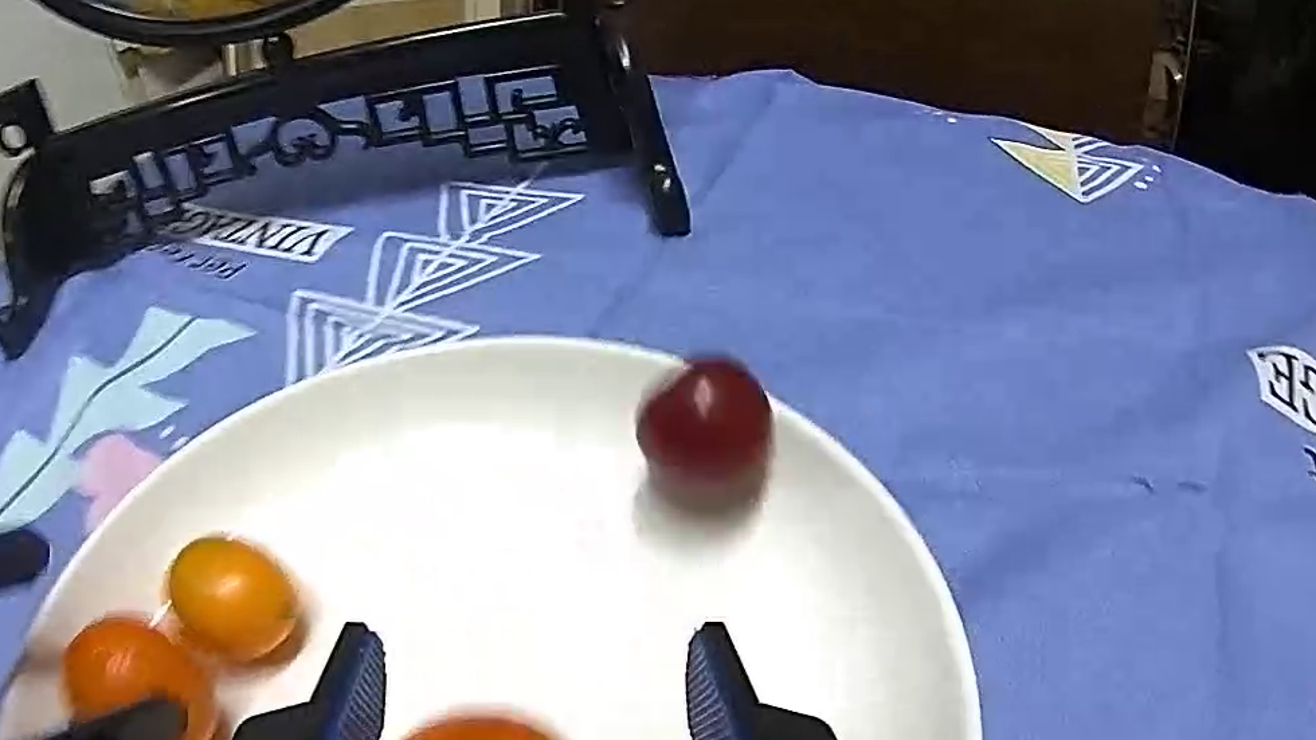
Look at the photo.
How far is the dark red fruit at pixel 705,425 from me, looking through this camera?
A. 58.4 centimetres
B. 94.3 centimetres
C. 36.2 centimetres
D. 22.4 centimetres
D

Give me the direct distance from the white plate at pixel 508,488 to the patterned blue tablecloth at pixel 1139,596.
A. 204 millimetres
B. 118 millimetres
A

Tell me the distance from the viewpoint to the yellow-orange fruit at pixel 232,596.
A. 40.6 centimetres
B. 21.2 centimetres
B

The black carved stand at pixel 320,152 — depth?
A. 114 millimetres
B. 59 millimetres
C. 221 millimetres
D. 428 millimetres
D

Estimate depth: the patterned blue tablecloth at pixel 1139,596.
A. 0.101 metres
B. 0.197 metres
B

